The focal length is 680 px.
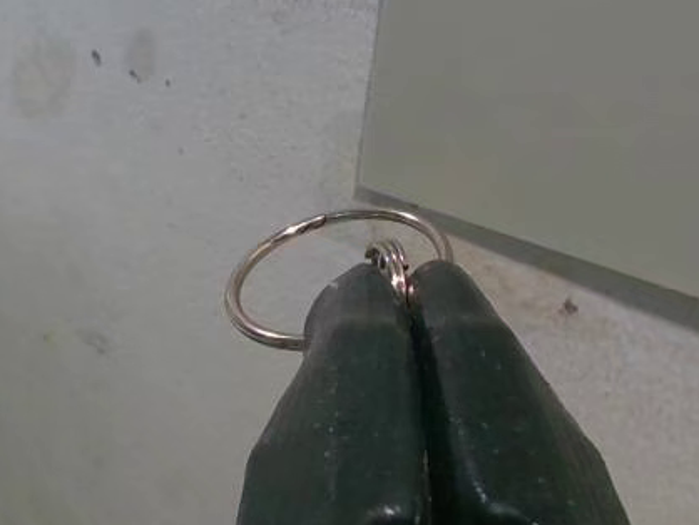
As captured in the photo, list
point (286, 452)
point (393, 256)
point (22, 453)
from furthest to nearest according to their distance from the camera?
point (22, 453)
point (393, 256)
point (286, 452)

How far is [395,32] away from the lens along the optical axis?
0.771 feet

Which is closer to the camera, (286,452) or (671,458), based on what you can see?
(286,452)

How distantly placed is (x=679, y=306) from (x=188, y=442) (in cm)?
29.4

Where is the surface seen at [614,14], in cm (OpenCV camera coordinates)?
(7.3, -6.8, 18.7)

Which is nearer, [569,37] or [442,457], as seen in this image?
[442,457]

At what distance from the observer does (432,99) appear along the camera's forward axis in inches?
9.14

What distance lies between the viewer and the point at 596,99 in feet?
0.645

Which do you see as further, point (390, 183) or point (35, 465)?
point (35, 465)

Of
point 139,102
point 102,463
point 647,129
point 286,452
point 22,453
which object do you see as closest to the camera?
point 286,452

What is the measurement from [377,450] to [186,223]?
0.977ft

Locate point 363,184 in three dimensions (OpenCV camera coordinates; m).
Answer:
(0.005, -0.031, 0.265)

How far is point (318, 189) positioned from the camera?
0.280 m

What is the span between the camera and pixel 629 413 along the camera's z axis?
22.0 cm

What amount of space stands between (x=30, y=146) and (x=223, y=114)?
190 mm

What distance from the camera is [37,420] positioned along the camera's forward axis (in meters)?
0.543

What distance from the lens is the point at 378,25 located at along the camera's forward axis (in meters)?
0.240

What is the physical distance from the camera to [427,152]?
0.788 ft

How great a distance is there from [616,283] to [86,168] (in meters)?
0.303

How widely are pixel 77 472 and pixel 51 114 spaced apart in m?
0.278

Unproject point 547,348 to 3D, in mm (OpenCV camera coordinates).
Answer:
(67, 29, 233)

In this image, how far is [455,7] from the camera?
0.217 meters
